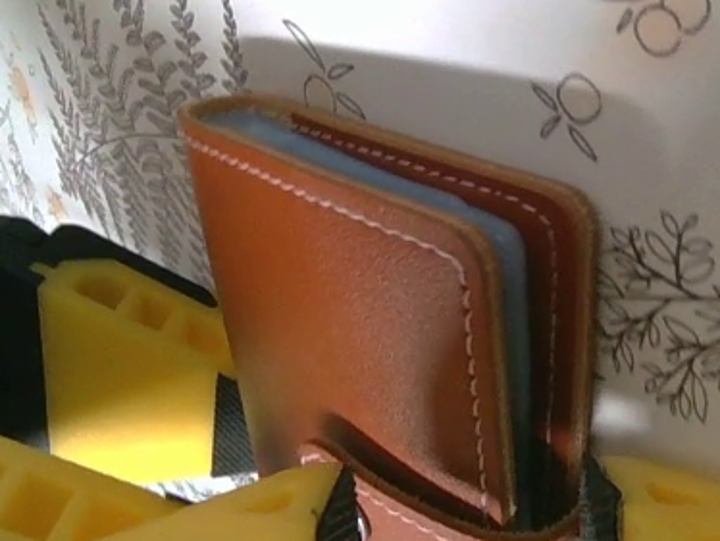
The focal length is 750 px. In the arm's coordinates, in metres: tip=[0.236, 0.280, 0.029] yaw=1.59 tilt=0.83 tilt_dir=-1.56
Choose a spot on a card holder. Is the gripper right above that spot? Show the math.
Card holder: pixel (366, 293)
Where the gripper would land: (482, 484)
Gap right in the image ≈ -0.019 m
Gap up in the image ≈ 0.021 m
Image right, in the arm's axes = (cos(yaw), sin(yaw)) = (cos(1.59), sin(1.59)) = (-0.019, 1.000)
Image up, in the arm's axes = (-sin(yaw), cos(yaw)) = (-1.000, -0.019)
Move = gap right × image right + gap up × image up = -0.019 × (-0.019, 1.000) + 0.021 × (-1.000, -0.019) = (-0.021, -0.019) m
Target = tip + move = (0.236, 0.280) + (-0.021, -0.019) = (0.215, 0.261) m
Length of the move = √((-0.021)² + (-0.019)²) = 0.028 m
Lined up (within 0.02 m)? 0.028 ≥ 0.02, so no
